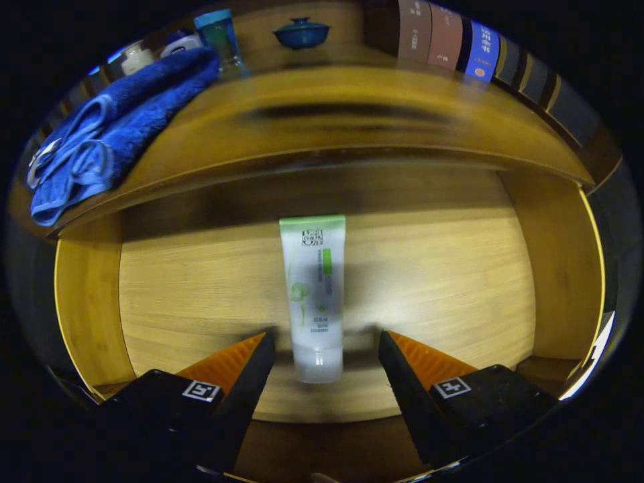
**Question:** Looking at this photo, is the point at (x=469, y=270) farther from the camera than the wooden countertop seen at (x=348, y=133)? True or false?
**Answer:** True

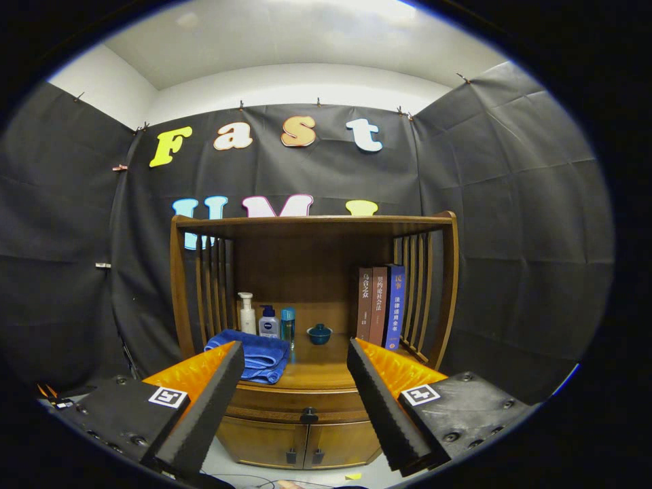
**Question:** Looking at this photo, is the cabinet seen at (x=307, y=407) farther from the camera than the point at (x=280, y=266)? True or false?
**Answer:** False

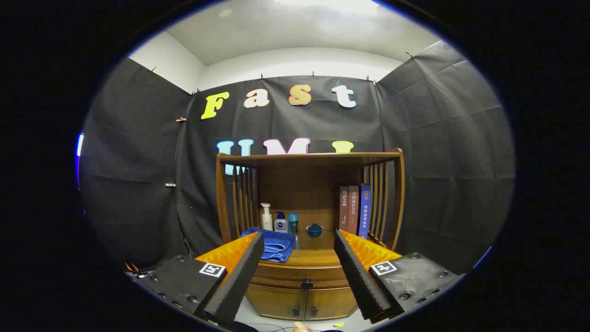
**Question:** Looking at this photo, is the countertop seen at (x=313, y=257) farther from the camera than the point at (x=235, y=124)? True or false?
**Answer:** False

